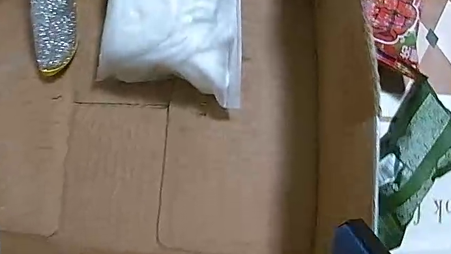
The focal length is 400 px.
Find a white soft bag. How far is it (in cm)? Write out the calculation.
Location: (174, 29)
Endpoints: (105, 20), (241, 23)
Size in pixels = sqrt((241 - 105)^2 + (23 - 20)^2) = 136 px
Real size: about 9.8 cm
Depth = focal length * real size / size in pixels = 400 * 9.8 / 136 = 28.8 cm
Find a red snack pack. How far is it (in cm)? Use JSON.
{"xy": [393, 9], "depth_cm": 28.6}
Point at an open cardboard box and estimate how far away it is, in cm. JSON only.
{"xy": [344, 120], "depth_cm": 23.5}
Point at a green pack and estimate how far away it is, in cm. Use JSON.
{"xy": [419, 159], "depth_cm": 24.8}
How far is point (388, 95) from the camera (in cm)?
30.1
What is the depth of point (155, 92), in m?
0.321
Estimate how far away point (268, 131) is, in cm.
30.0
